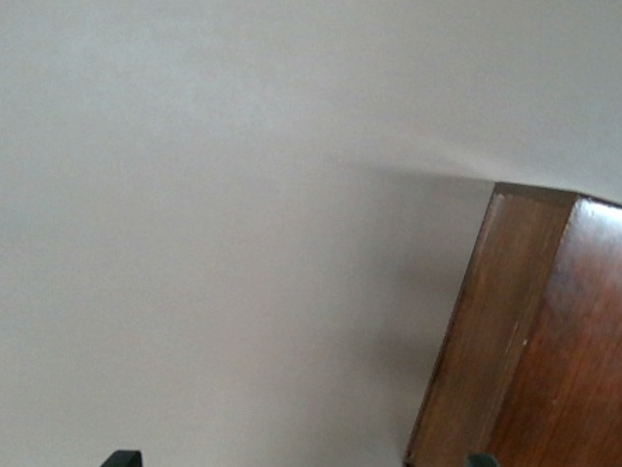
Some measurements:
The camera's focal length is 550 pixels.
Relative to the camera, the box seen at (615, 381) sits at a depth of 15.3 inches.
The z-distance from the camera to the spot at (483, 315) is 19.8 inches.
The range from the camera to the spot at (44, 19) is 23.4 inches.
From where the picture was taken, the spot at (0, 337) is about 25.2 inches away.
